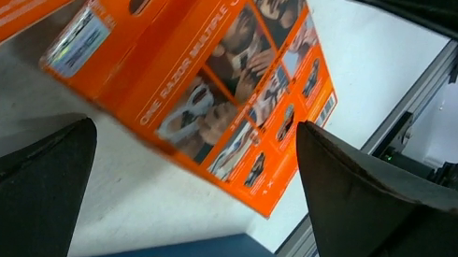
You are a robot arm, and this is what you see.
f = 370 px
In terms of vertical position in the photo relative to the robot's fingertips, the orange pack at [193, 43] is further up.
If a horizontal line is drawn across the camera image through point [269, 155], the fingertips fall above it.
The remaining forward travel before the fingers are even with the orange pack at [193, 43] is 1.1 centimetres.
